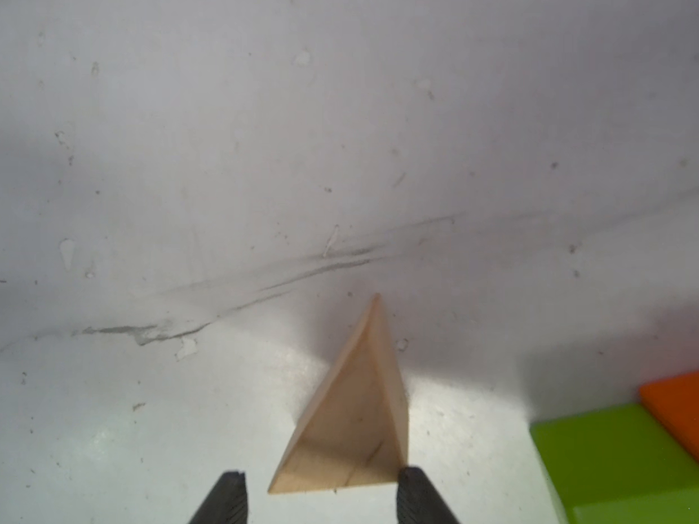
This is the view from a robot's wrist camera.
Operator: What distance separates the spot at pixel [691, 68] from the camera?
Robot: 9.6cm
Operator: Guess how far the spot at pixel [29, 284] is from the lens.
Robot: 13.7cm
Operator: Say the depth of the tan triangle at [354, 413].
Robot: 9.5cm
